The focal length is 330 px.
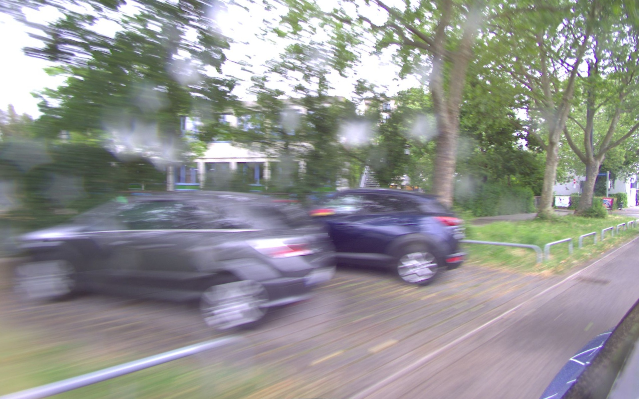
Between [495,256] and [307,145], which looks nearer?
[495,256]

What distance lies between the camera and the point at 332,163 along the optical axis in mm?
11621

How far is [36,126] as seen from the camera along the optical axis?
702 cm

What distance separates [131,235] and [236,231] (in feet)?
4.15

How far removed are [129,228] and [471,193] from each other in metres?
18.5

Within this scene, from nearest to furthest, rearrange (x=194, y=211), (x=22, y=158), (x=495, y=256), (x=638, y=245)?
(x=194, y=211) < (x=22, y=158) < (x=495, y=256) < (x=638, y=245)

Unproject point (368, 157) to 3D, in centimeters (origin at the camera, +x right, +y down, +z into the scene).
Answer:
(234, -161, 1436)

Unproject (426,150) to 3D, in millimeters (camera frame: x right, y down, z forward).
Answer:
(5333, -2103, 15792)

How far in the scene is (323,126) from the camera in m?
11.6

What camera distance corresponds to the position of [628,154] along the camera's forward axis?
40616 mm

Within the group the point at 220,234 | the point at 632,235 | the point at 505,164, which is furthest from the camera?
the point at 505,164

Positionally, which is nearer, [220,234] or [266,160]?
[220,234]

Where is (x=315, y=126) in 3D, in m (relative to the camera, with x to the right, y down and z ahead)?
(0.02, -2.34, 11.57)

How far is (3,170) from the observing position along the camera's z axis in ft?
20.5

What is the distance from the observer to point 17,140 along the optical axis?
690 centimetres

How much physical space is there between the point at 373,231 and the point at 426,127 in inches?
408

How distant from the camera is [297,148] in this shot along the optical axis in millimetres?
11810

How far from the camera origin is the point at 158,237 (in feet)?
11.7

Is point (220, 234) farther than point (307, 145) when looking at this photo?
No

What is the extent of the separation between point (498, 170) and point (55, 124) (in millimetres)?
22875

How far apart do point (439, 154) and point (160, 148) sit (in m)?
7.76

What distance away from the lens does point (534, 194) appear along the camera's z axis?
25863 mm

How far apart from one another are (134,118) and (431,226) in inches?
218
